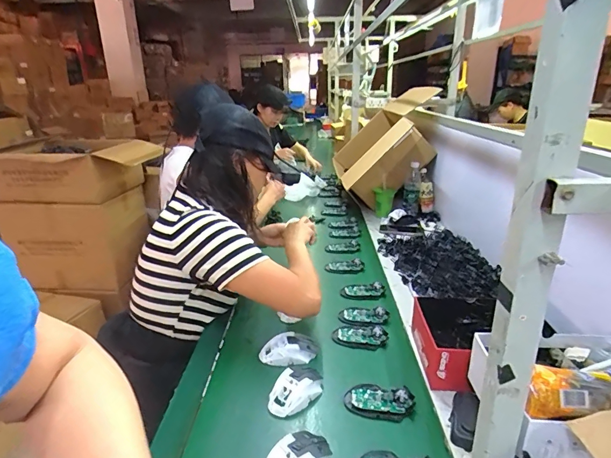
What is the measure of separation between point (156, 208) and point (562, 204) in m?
1.821

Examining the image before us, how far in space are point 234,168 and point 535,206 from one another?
67.1cm

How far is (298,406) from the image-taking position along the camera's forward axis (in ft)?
2.197

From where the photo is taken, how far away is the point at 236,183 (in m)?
0.927

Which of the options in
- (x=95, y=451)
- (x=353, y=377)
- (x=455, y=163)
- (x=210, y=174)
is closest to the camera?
(x=95, y=451)

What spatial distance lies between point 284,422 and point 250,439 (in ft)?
0.194

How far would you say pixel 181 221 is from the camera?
2.767 feet

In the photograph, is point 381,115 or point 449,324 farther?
point 381,115

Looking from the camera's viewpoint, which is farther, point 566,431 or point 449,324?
point 449,324

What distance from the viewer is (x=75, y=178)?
5.351 feet

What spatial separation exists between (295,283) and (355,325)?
0.609 feet

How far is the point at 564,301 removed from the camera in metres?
0.712

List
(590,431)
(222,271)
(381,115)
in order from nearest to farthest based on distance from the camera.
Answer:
(590,431)
(222,271)
(381,115)

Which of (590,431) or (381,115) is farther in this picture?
(381,115)

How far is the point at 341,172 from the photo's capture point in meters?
1.883

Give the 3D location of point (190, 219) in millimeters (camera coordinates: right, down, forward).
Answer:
(-244, -21, 842)

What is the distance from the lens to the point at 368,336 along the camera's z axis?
33.43 inches

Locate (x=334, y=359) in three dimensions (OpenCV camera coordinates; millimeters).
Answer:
(58, 261, 792)

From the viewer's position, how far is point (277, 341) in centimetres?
80.3

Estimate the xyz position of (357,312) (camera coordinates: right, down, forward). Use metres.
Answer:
(0.123, 0.197, 0.937)

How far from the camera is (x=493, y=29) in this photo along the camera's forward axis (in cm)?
155.8

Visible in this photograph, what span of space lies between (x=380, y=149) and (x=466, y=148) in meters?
0.394

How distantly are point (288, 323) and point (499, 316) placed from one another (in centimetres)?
54.0
